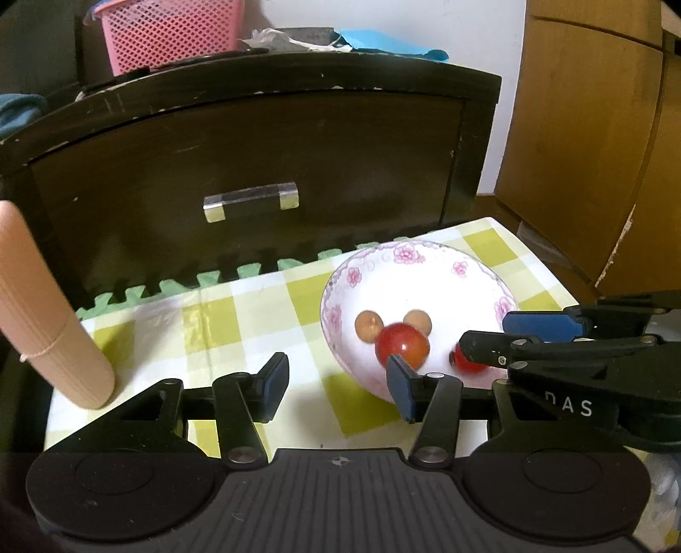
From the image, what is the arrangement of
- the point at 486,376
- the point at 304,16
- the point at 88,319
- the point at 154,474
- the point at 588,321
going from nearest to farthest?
the point at 154,474 → the point at 588,321 → the point at 486,376 → the point at 88,319 → the point at 304,16

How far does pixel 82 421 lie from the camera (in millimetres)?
199

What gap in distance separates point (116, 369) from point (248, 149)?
0.799ft

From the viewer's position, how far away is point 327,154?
0.290 meters

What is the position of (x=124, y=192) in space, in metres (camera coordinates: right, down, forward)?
(-0.207, -0.091, 0.244)

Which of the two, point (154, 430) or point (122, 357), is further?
point (122, 357)

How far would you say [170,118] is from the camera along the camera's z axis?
0.218 metres

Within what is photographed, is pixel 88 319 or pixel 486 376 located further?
pixel 88 319

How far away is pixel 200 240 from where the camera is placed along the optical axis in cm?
30.8

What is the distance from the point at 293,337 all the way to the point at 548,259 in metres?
0.781

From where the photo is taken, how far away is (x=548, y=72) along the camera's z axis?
54.6cm

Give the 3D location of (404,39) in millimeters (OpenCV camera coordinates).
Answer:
(145, -557, 544)

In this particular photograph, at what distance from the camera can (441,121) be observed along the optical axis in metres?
0.294

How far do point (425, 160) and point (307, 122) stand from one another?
139 millimetres

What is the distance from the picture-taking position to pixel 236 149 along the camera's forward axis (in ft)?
0.848

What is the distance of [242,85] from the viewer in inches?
8.58

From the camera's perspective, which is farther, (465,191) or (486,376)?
(465,191)

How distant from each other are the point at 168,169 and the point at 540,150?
86.0cm

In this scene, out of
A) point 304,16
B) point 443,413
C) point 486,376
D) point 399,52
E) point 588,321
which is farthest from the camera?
point 304,16

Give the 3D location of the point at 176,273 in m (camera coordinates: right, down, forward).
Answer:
(-0.183, -0.016, 0.324)

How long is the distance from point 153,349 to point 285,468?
0.881ft

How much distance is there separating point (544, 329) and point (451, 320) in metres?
0.137

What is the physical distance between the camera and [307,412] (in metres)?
0.238
